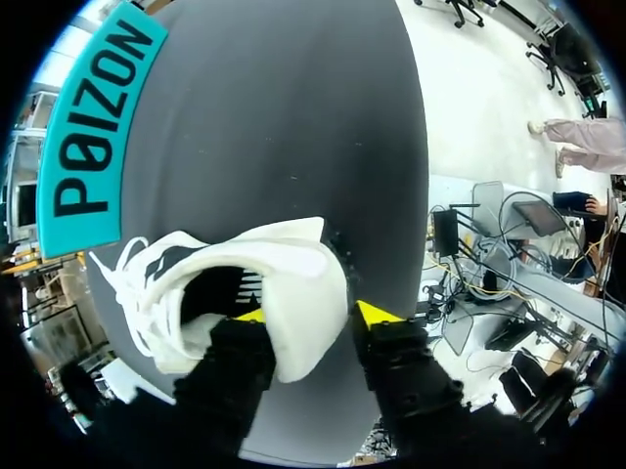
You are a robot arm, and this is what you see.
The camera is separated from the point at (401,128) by 16.0 cm.
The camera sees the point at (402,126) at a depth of 16.0 cm.
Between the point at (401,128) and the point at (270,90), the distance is 13.2 cm.
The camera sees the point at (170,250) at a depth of 14.8 cm.
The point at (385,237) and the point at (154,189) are 27.0 cm apart.
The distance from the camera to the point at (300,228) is 15.9 cm.
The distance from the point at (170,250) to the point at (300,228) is 11.8 cm.
